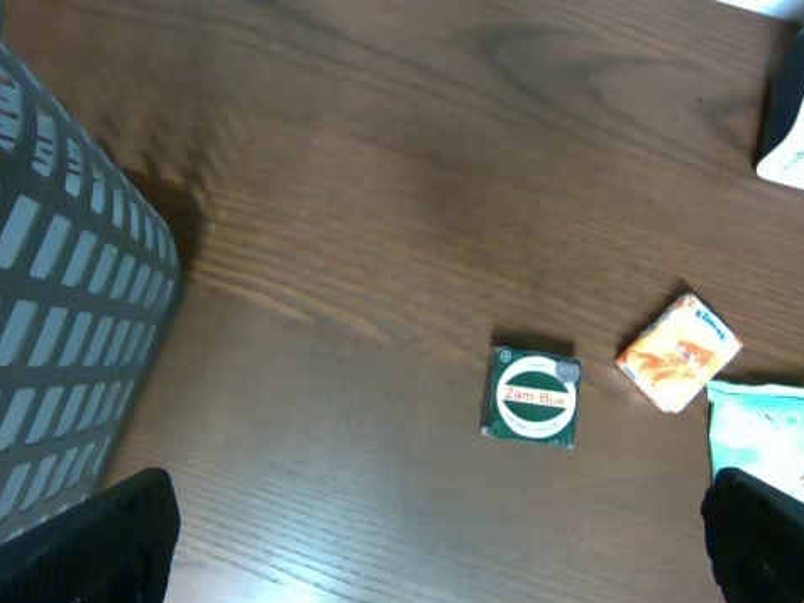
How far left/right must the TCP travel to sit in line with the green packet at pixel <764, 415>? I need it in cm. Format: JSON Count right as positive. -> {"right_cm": 23.6}
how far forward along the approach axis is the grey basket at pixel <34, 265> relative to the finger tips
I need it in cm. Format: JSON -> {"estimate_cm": 12.6}
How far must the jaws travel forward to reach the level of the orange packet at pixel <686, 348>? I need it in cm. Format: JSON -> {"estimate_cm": 26.6}
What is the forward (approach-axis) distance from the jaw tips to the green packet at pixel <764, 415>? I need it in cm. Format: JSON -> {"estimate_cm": 24.5}
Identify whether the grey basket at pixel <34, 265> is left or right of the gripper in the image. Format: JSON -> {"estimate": "left"}
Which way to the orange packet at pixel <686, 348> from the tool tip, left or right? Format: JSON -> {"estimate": "right"}
